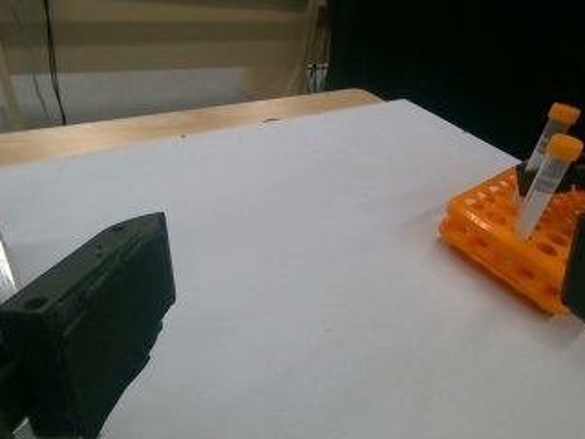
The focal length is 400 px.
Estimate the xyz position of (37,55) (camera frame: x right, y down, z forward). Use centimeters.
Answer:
(-81.3, -52.5, 133.4)

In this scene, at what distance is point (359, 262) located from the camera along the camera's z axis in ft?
1.07

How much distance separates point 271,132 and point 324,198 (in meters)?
0.14

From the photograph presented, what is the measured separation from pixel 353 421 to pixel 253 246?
0.508 ft

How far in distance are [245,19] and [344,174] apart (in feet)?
4.74

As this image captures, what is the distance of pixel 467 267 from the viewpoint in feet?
1.11

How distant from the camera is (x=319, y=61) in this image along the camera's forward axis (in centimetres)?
188.6

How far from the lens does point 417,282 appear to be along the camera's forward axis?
31.7cm

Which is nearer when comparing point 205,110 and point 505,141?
point 205,110

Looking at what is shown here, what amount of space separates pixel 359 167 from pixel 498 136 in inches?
33.58

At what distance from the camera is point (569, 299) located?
0.277 feet

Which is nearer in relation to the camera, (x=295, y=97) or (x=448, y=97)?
(x=295, y=97)

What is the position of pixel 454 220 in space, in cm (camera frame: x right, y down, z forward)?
(14.5, 0.1, 34.4)

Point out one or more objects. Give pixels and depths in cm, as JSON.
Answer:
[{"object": "orange rack", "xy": [505, 246], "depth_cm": 30.0}]

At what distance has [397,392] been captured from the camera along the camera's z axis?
238 millimetres

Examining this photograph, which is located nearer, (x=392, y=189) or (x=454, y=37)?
(x=392, y=189)

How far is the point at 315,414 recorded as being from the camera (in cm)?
22.2

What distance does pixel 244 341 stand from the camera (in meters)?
0.25
